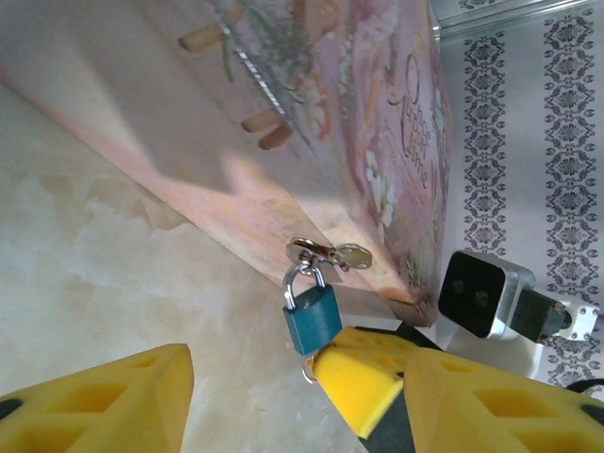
Measured from the fingertips, the little metal clasp @ (329, 253) is 66 mm away.
